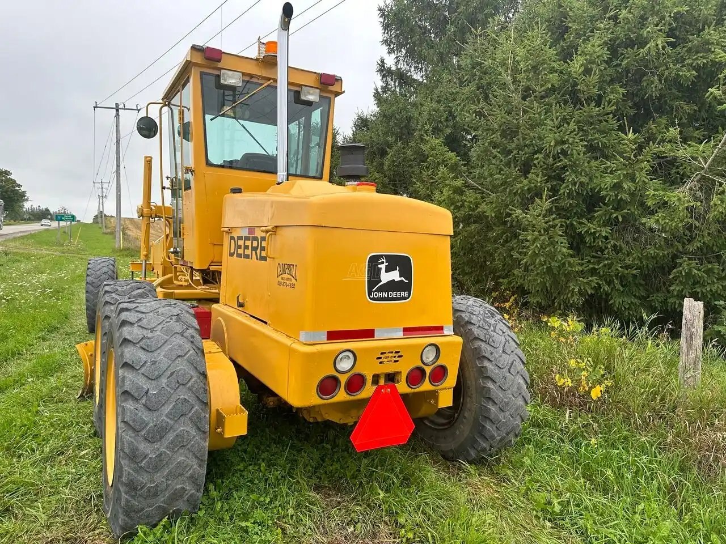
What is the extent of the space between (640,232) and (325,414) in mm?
5153

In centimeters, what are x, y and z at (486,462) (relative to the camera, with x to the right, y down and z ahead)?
(83, 128, 339)

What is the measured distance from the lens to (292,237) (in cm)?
263

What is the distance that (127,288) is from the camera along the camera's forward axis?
3934 millimetres

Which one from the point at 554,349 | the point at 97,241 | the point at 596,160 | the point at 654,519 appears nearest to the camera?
the point at 654,519

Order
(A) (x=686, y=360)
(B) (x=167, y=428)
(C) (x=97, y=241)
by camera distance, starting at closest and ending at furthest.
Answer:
(B) (x=167, y=428) < (A) (x=686, y=360) < (C) (x=97, y=241)

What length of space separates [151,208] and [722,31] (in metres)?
6.98

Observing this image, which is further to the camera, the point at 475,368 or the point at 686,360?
the point at 686,360

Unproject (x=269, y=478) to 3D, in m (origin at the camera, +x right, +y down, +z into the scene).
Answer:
(-0.56, 1.24, 3.02)

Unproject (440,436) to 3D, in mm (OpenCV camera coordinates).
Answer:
(540, 1136, 3490)

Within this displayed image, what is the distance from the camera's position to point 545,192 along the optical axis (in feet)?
20.3

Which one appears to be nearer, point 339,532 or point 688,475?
point 339,532

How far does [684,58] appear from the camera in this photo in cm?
632

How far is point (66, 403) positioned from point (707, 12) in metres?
8.10

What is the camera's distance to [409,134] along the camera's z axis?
12.3 metres

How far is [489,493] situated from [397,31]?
13069 millimetres

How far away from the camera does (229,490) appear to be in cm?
288

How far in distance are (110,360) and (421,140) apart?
359 inches

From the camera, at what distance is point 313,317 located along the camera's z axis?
8.09 feet

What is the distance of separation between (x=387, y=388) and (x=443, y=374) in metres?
0.40

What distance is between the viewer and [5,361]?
223 inches

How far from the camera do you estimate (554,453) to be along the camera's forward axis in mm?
3701

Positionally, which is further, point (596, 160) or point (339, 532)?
point (596, 160)
